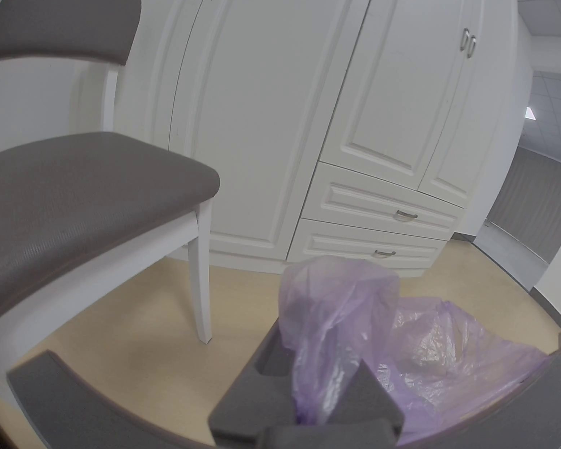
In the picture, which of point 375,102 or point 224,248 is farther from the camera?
point 224,248

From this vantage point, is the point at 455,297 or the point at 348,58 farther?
the point at 455,297

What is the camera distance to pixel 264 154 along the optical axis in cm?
46.9

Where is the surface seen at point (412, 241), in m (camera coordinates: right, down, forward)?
(0.561, 0.083, 0.686)

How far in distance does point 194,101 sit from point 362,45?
0.449 metres

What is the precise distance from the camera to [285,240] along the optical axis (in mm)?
620

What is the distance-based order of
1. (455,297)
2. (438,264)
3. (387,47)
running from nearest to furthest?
(387,47)
(455,297)
(438,264)

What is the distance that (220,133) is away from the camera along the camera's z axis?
1.416 ft

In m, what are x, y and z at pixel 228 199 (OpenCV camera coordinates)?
(-0.148, -0.070, 0.530)

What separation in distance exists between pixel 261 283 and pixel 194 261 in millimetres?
402

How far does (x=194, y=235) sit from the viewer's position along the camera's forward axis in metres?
0.255

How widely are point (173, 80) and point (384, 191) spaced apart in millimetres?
686

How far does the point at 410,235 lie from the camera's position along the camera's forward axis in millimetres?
666

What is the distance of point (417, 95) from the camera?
0.385 m

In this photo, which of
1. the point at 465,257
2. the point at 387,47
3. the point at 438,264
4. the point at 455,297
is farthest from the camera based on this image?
the point at 465,257

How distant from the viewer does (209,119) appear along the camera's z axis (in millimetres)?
411

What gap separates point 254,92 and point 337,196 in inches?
14.60

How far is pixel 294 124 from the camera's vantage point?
43.2 centimetres

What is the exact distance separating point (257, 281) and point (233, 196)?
318 millimetres

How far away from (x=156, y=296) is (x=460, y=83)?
1208mm

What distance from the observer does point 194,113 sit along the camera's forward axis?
1.312ft

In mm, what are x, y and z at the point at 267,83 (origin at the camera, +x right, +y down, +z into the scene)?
(-40, -331, 375)

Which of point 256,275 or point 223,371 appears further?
point 256,275
